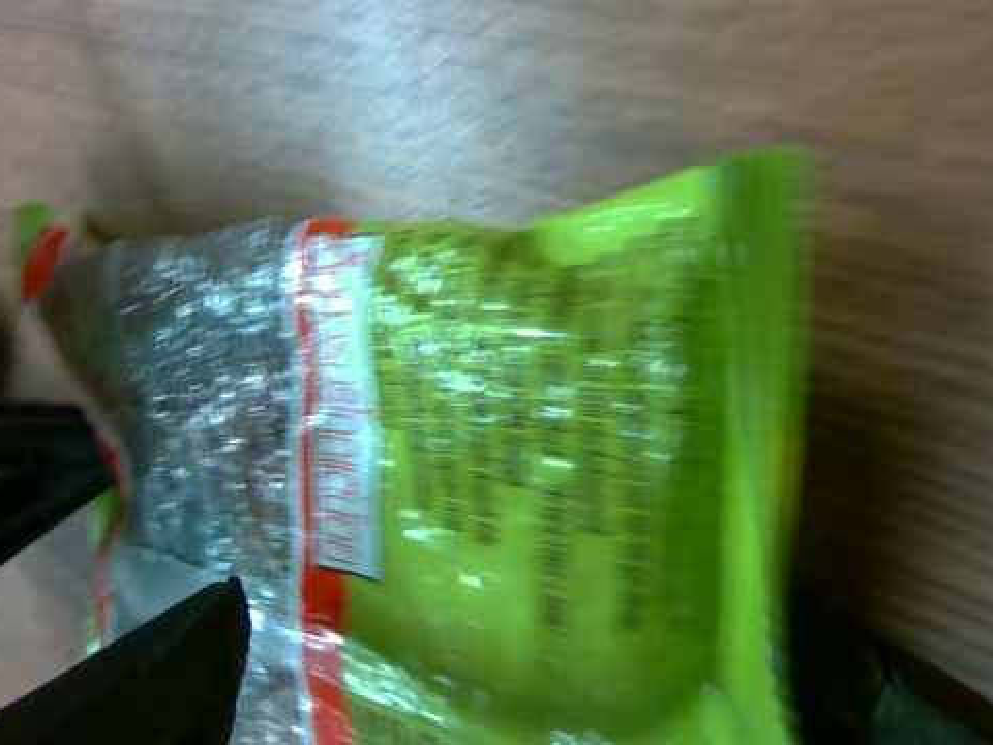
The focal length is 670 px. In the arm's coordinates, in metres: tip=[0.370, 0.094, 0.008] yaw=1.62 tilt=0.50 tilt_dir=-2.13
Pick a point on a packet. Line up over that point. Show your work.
Packet: at (445, 421)
Where the gripper would land: (509, 617)
Gap right in the picture: about -0.007 m
Gap up in the picture: about 0.029 m
Picture right, in the arm's axes = (cos(yaw), sin(yaw)) = (cos(1.62), sin(1.62)) = (-0.049, 0.999)
Picture up, in the arm's axes = (-sin(yaw), cos(yaw)) = (-0.999, -0.049)
Move = gap right * picture right + gap up * picture up = -0.007 * (-0.049, 0.999) + 0.029 * (-0.999, -0.049) = (-0.029, -0.008) m
New position = tip + move = (0.370, 0.094) + (-0.029, -0.008) = (0.341, 0.086) m
Length of the move = sqrt((-0.029)^2 + (-0.008)^2) = 0.030 m
Lined up to begin with (within 0.02 m)? 0.030 >= 0.02, so no
